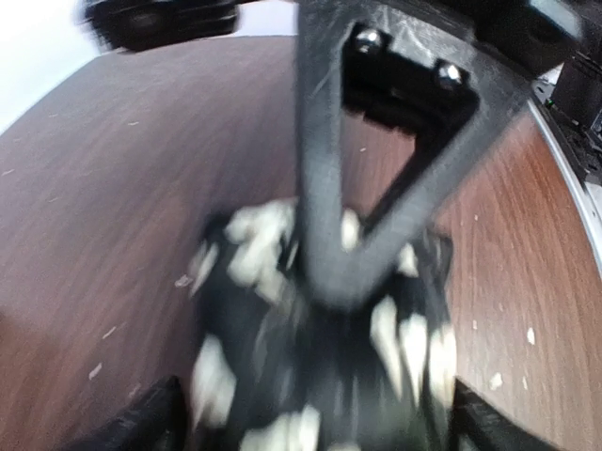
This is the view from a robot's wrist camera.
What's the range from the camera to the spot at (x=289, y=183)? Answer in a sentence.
The estimated depth of the spot at (x=289, y=183) from the camera is 19.4 centimetres.

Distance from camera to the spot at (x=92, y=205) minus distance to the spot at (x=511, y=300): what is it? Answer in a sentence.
From the camera, the spot at (x=92, y=205) is more distant than the spot at (x=511, y=300) by 5.6 centimetres.

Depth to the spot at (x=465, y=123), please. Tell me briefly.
The camera depth at the spot at (x=465, y=123) is 6.8 centimetres.

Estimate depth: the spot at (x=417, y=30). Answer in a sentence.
From the lens, the spot at (x=417, y=30) is about 6.0 centimetres away.

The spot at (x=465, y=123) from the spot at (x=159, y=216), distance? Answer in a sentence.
The distance separating the spot at (x=465, y=123) and the spot at (x=159, y=216) is roughly 17.5 centimetres.

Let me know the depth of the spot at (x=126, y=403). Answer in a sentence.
From the viewpoint of this photo, the spot at (x=126, y=403) is 11.4 centimetres away.

